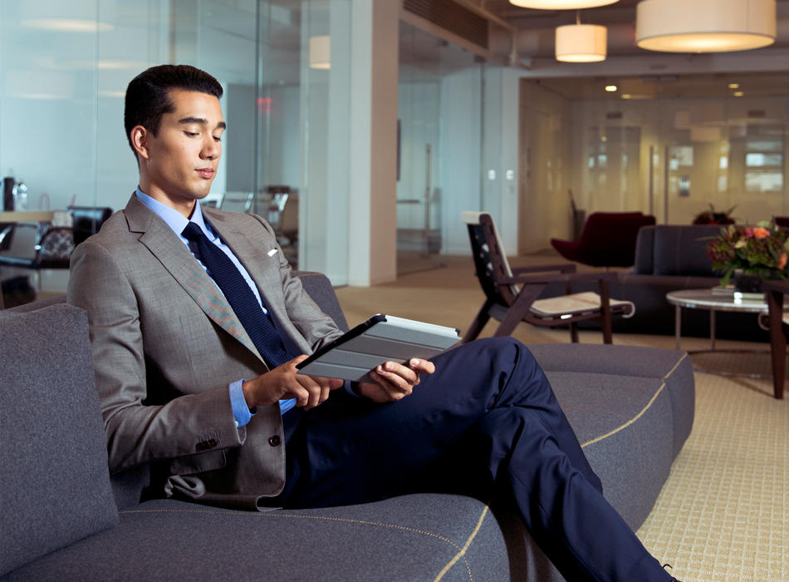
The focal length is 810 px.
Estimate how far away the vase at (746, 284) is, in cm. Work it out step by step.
Endpoints: (734, 283), (761, 283)
True size ≈ 15.9 cm
Apparent size = 761 − 734 = 27 px
Depth = focal length × true size / apparent size = 810 × 15.9 / 27 = 477.0 cm
